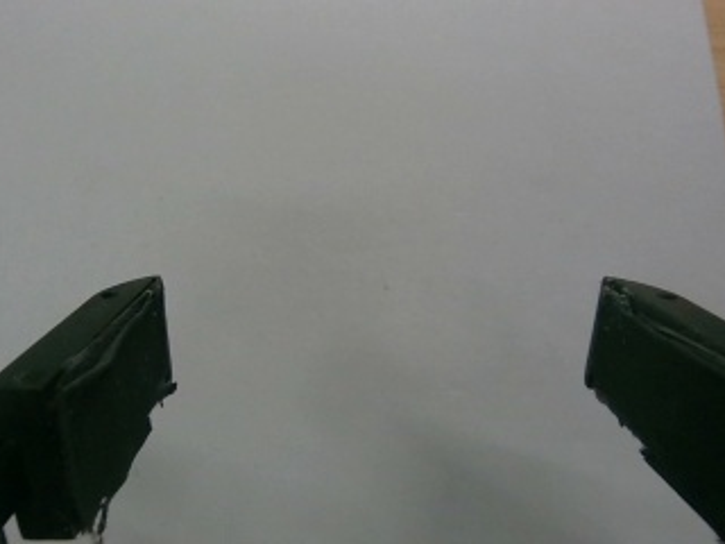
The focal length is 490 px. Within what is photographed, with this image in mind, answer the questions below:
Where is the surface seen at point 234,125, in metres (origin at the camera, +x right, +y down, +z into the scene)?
(-0.053, -0.060, 0.200)

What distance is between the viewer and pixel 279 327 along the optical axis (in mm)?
152

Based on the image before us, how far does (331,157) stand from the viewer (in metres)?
0.19

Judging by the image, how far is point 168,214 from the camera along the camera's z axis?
174mm

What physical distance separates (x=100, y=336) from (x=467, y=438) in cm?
10.3

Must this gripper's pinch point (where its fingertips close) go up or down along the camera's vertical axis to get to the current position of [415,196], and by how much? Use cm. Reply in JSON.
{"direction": "up", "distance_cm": 3.7}

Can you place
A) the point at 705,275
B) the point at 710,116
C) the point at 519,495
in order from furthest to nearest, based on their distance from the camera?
1. the point at 710,116
2. the point at 705,275
3. the point at 519,495

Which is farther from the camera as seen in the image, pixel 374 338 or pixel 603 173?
pixel 603 173

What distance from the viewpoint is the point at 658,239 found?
180mm

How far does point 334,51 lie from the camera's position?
0.23m

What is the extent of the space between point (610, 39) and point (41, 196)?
0.27m

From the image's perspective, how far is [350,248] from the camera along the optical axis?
0.17 meters

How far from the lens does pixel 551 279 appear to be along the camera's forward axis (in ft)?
0.55

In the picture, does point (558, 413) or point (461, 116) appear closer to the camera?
point (558, 413)

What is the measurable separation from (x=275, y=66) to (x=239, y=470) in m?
0.17

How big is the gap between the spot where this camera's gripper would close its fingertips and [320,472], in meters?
0.05

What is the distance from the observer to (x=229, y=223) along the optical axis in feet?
0.57

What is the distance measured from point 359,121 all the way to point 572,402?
13.2 centimetres

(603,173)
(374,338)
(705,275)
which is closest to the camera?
(374,338)

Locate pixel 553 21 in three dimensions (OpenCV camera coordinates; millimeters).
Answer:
(96, -126, 252)

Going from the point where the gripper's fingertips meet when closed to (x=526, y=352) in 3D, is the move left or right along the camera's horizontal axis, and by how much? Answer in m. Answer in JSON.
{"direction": "right", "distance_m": 0.048}

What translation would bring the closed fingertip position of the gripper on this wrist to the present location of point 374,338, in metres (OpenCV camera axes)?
(0.001, 0.012, 0.040)

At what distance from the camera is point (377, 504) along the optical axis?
0.13 m

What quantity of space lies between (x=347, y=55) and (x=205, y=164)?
0.09 m

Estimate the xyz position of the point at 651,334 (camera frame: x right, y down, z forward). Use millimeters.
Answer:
(46, 10, 80)

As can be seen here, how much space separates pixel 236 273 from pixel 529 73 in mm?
162

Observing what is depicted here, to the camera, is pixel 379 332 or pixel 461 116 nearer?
pixel 379 332
